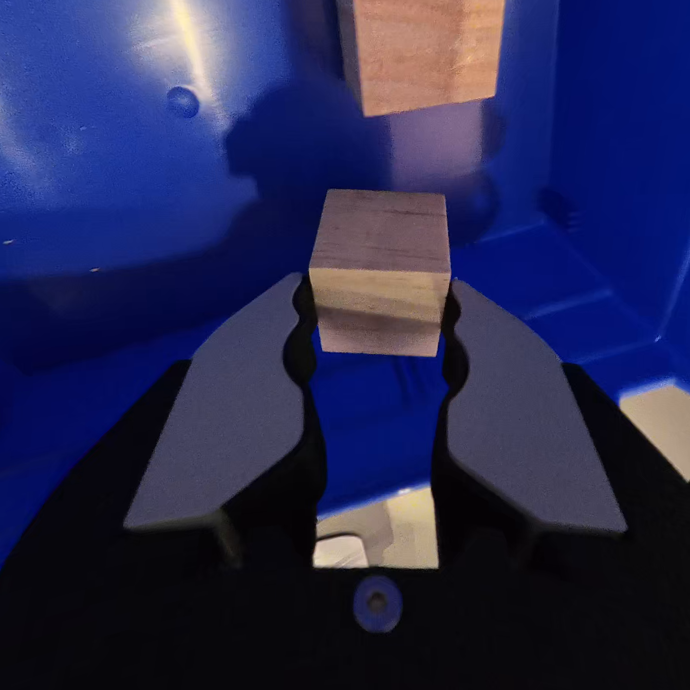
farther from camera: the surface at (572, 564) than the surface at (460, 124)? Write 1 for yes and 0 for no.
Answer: 0
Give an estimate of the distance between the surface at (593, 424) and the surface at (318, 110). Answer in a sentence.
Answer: The 3D distance between the surface at (593, 424) and the surface at (318, 110) comes to 133 mm.
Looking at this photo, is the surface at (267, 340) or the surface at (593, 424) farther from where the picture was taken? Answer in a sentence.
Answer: Comparing the surface at (267, 340) with the surface at (593, 424), the object at greater depth is the surface at (267, 340).
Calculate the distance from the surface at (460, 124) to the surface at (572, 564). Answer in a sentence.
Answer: The surface at (460, 124) and the surface at (572, 564) sit about 152 mm from each other.
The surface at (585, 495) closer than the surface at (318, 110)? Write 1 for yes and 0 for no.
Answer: 1
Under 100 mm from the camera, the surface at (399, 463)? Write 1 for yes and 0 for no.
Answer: 0
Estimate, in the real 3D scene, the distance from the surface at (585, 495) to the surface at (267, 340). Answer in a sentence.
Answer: The vector from the surface at (585, 495) to the surface at (267, 340) has a length of 71 mm.
